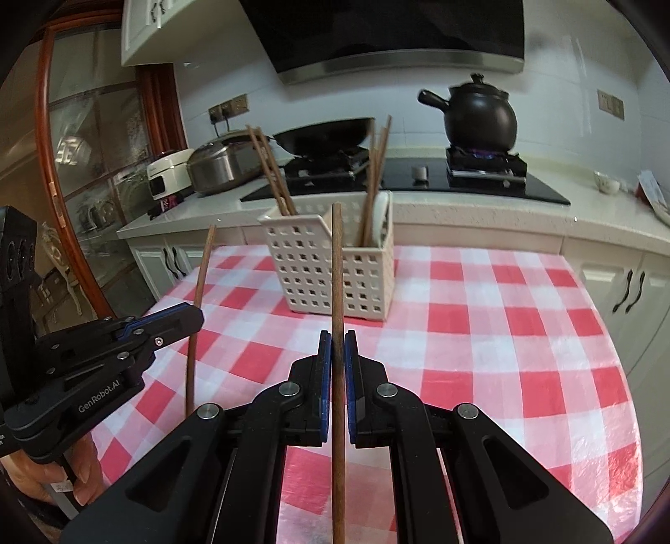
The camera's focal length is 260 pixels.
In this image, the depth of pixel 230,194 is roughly 77.7 cm.
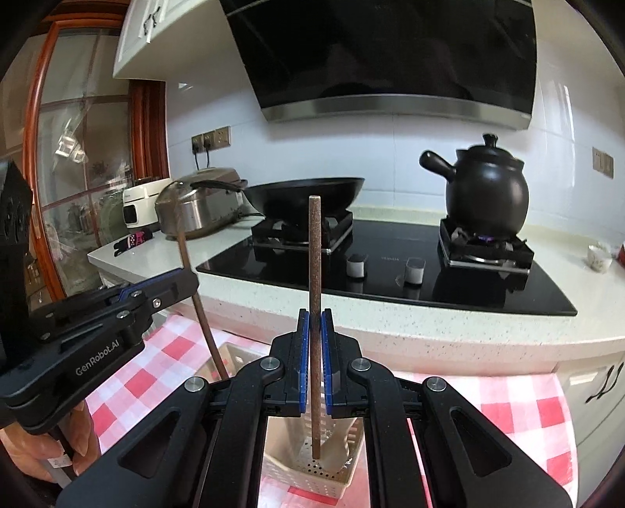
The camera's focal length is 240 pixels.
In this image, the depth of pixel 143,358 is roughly 36.0 cm.
